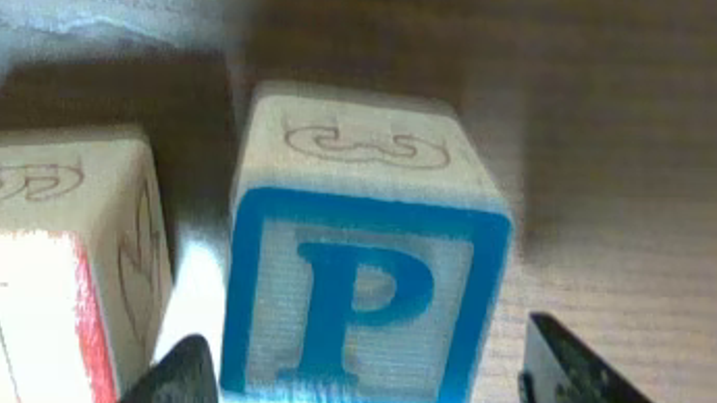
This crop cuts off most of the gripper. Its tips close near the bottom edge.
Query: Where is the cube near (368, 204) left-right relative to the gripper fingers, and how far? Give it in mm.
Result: Right 2mm.
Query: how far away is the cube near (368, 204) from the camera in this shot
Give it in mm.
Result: 76mm.
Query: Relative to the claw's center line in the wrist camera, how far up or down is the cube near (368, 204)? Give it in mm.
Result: Up 33mm.
